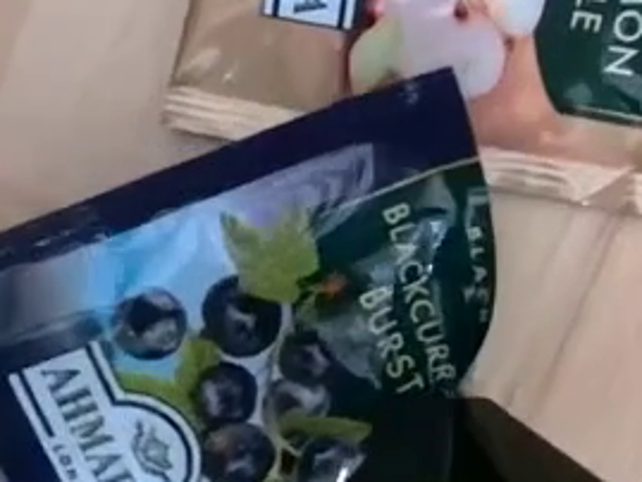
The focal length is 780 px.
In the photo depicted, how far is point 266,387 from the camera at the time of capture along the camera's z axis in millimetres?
91

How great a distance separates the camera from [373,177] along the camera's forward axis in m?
0.088

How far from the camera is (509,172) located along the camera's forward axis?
8.9 centimetres

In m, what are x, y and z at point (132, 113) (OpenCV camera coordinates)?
(-0.022, -0.015, 0.093)

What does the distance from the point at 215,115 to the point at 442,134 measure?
27 mm

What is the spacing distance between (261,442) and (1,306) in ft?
0.111

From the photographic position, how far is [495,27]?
0.293 ft

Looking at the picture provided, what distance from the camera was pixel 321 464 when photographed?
3.61 inches

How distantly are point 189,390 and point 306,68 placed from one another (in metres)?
0.040

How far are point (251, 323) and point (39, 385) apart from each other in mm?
26

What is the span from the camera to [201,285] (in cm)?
9.0

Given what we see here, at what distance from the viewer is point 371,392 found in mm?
91

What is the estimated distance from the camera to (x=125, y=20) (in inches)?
3.62

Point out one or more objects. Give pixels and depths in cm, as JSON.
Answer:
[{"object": "dark blue tea packet", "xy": [218, 380], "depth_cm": 9.1}]

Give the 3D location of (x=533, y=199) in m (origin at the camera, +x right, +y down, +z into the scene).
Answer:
(0.025, -0.005, 0.090)
